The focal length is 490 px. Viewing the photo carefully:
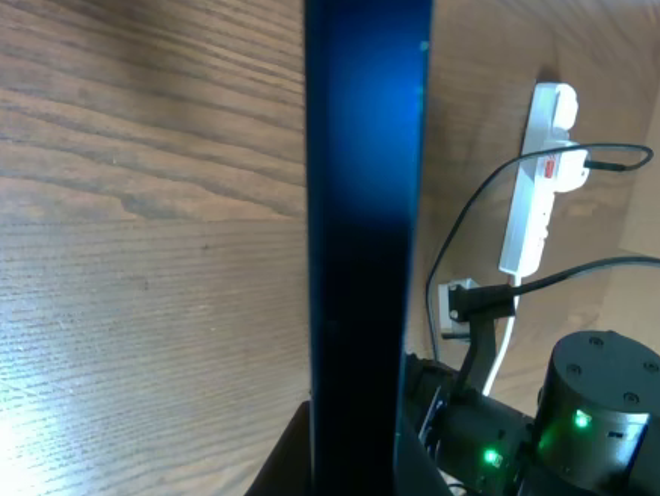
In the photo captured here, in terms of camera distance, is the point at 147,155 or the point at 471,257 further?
the point at 471,257

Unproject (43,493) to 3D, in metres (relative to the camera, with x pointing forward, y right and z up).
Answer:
(0.257, -0.148, -0.127)

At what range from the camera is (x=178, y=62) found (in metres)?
0.250

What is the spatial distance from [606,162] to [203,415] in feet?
2.198

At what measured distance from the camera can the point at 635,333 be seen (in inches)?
33.03

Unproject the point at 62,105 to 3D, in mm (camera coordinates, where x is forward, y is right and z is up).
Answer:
(221, -117, 63)

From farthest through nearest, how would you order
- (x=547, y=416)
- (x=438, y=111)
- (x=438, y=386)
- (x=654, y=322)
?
1. (x=654, y=322)
2. (x=438, y=111)
3. (x=438, y=386)
4. (x=547, y=416)

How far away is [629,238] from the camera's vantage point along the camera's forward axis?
0.848 meters

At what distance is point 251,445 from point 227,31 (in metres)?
0.270

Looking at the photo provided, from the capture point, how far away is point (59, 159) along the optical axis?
8.85 inches

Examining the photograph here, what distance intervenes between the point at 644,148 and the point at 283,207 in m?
0.743

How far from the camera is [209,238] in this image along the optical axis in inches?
11.29

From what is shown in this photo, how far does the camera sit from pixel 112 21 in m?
0.225

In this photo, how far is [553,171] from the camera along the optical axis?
18.82 inches

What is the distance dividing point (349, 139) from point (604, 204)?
82.6cm

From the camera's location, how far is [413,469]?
65 millimetres

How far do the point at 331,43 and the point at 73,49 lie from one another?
21.7 cm

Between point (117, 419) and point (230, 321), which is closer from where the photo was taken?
point (117, 419)

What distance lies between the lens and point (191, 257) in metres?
0.281

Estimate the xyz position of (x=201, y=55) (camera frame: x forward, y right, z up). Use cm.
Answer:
(25.7, -6.6, 9.9)

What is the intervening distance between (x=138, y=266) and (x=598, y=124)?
2.087 feet

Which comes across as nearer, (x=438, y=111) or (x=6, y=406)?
(x=6, y=406)

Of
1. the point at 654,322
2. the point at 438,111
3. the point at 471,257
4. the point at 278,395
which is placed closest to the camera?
the point at 278,395
